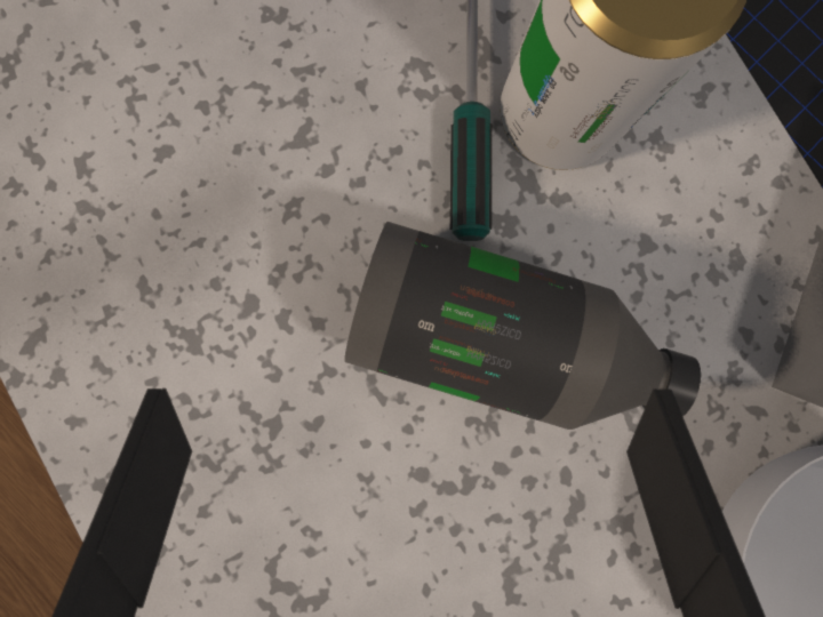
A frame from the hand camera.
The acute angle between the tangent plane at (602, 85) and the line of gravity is 0°.
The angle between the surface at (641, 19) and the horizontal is 0°.
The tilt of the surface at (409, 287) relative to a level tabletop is 5°.
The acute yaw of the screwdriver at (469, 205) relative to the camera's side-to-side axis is 89°.
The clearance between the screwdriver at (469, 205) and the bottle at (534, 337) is 1.3 cm.
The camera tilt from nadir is 6°.
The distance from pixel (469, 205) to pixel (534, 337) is 8.5 cm.
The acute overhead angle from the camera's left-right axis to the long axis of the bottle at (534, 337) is 17°.
